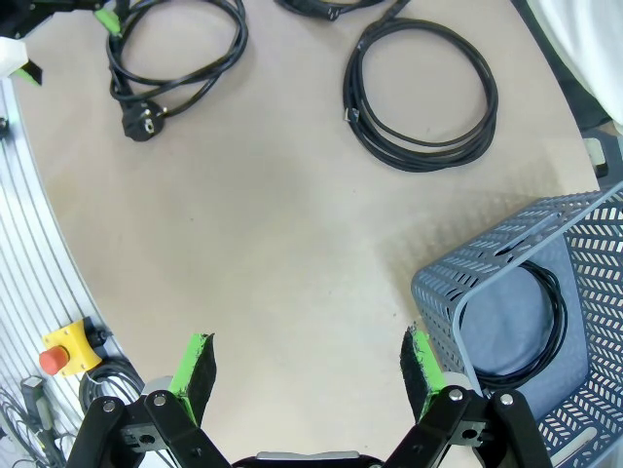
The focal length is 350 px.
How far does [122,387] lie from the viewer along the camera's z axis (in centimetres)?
47.1

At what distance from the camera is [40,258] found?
1.516ft

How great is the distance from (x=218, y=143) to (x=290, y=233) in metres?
0.111

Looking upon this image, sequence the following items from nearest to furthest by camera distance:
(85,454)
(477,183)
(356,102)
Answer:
(85,454) → (356,102) → (477,183)

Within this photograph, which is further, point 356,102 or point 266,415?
point 266,415

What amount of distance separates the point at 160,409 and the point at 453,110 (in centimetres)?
35.6

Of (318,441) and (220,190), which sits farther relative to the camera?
(318,441)

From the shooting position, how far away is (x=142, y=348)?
1.106ft

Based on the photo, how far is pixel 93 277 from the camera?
1.073 ft

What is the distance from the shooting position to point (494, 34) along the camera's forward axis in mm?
319

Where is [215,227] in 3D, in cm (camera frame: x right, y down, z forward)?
(-9.2, -1.3, 32.8)

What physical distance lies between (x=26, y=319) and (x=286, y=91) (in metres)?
0.580

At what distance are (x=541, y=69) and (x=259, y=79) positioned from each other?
1.090ft

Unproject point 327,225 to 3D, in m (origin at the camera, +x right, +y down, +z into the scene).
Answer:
(0.015, -0.015, 0.332)

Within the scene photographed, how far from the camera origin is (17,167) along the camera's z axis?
1.458 feet

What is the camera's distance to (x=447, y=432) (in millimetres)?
74

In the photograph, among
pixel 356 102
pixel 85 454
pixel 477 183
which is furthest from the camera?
pixel 477 183

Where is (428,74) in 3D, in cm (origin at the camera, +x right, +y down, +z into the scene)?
(12.1, -17.2, 32.1)

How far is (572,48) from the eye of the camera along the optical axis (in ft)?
0.900

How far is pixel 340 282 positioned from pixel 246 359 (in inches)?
4.88

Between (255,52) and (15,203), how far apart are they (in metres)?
0.493

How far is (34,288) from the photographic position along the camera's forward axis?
46.5cm

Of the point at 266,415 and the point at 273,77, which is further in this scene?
the point at 266,415
